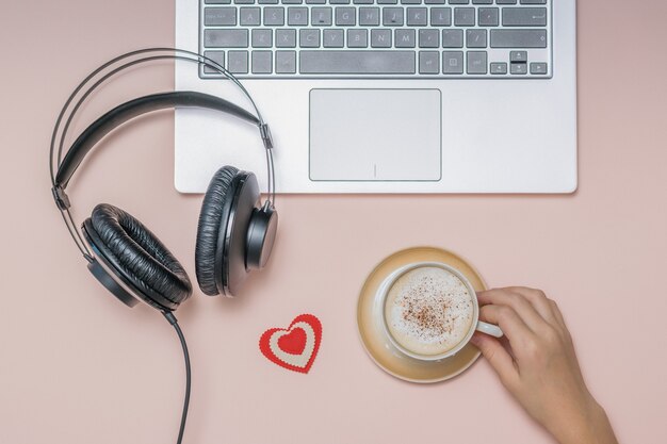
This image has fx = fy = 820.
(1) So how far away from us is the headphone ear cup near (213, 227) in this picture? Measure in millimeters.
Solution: 616 millimeters
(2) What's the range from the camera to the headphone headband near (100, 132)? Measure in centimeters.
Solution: 67.8 centimeters
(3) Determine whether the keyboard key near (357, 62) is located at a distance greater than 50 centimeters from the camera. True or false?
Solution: true
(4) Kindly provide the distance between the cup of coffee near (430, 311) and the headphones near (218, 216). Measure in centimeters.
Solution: 18.7 centimeters
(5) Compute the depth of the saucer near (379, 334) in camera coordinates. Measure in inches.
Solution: 27.0 inches
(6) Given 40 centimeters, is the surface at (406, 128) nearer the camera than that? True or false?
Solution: false
